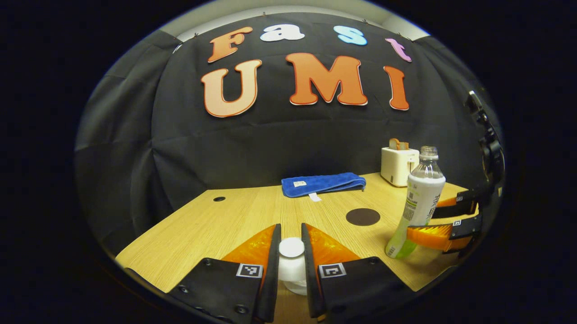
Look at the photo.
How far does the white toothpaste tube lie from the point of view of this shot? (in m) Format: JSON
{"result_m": null}

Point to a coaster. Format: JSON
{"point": [363, 216]}

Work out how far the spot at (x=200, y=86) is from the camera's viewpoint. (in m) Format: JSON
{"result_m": 0.521}

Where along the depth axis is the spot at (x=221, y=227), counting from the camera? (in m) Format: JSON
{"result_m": 0.347}

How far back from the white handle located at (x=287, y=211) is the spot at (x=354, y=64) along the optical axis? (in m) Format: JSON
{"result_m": null}

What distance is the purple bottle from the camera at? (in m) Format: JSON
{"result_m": null}

